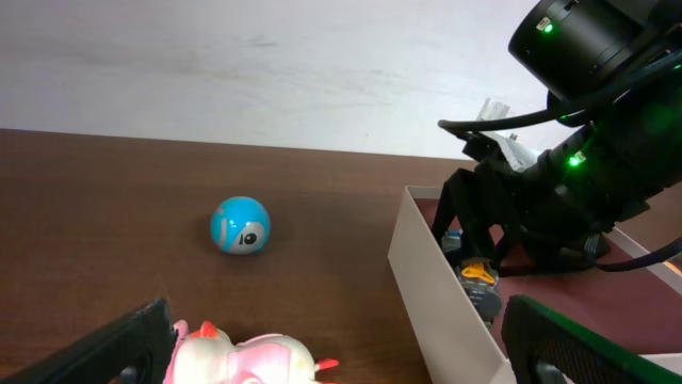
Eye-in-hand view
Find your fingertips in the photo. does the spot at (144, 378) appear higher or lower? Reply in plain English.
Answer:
The spot at (144, 378) is lower in the photo.
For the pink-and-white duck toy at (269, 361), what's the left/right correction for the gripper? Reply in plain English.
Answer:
For the fingers to line up with the pink-and-white duck toy at (269, 361), the hand should shift 1.7 inches left.
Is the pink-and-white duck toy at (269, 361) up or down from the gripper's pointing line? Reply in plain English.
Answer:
In gripper coordinates, the vertical direction toward the pink-and-white duck toy at (269, 361) is down.
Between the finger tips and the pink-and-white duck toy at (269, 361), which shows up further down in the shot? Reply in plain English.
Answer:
In the shot, the pink-and-white duck toy at (269, 361) appears further down.
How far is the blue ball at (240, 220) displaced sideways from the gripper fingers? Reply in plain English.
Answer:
The arm's lateral step to align the jaws with the blue ball at (240, 220) is 3.8 inches left.
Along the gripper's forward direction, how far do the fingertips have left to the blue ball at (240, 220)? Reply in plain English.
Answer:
The fingertips would come level with the blue ball at (240, 220) after a forward move of 8.5 inches.
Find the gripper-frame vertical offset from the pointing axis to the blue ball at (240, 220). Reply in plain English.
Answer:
The TCP, moving up or down in the gripper's own frame to center on the blue ball at (240, 220), needs to go 3.8 inches down.
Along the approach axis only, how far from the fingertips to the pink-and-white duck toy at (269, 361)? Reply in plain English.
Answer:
The axial distance from the jaws to the pink-and-white duck toy at (269, 361) is 2.9 inches.
